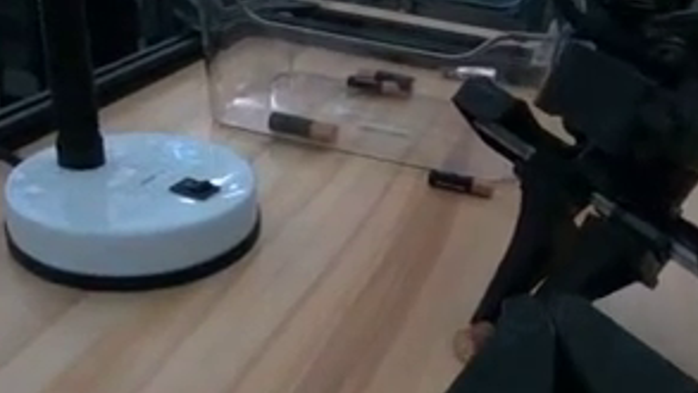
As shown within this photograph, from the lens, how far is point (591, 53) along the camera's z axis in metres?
0.29

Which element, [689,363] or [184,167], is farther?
[184,167]

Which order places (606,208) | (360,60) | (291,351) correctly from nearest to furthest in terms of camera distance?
(606,208) < (291,351) < (360,60)

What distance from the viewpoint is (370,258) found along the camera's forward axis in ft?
1.40

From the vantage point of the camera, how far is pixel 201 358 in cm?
34.6

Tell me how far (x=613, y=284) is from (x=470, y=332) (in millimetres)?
75

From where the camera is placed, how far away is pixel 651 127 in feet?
0.93

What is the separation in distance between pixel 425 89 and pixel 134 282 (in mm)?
229

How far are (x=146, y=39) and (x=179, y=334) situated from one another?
2.33 metres

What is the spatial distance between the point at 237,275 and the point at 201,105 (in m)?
0.24

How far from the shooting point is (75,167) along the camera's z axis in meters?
0.43

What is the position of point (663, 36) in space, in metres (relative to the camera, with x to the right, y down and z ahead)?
(0.122, -0.062, 0.287)

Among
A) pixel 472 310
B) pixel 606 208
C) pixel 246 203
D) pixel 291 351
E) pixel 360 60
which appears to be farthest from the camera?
pixel 360 60

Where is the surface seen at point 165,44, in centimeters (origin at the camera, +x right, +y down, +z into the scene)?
(-15.1, -12.8, 67.7)

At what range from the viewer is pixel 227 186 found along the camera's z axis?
0.42 m

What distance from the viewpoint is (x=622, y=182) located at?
0.32 meters

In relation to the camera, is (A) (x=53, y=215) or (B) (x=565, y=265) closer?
(B) (x=565, y=265)

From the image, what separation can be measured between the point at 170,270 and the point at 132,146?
0.349 feet

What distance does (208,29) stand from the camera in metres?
0.55

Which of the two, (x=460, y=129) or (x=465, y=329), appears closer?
(x=465, y=329)

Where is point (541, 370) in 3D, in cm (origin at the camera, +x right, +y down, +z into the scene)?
(2.0, 1.8, 7.8)

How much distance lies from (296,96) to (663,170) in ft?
0.99

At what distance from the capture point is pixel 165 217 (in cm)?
39.3
